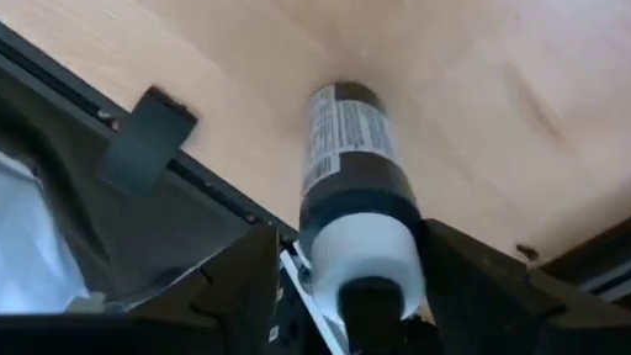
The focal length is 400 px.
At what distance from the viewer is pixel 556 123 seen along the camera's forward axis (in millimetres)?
173

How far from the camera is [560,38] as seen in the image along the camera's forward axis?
0.153 metres

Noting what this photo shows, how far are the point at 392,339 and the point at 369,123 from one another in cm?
7.4

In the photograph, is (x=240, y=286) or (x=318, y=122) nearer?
(x=240, y=286)

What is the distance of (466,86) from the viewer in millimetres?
167

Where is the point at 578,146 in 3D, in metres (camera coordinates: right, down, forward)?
(0.117, -0.014, 0.177)

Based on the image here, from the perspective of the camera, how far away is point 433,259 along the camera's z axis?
95mm

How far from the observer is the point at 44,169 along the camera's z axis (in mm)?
206

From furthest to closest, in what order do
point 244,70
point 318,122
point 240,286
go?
1. point 244,70
2. point 318,122
3. point 240,286

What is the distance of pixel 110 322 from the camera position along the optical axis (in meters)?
0.035

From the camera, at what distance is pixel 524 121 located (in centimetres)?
17.4

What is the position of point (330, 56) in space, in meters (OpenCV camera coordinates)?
(0.006, -0.050, 0.162)

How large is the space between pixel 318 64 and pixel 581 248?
171 millimetres

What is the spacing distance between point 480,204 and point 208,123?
0.138m

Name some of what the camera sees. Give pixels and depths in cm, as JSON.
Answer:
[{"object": "pale cap", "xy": [369, 252], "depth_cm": 8.6}, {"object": "black frame rail", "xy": [20, 52], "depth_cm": 16.9}]

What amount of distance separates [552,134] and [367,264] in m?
0.136

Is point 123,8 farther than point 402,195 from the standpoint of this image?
Yes

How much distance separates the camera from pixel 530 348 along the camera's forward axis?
0.203 feet
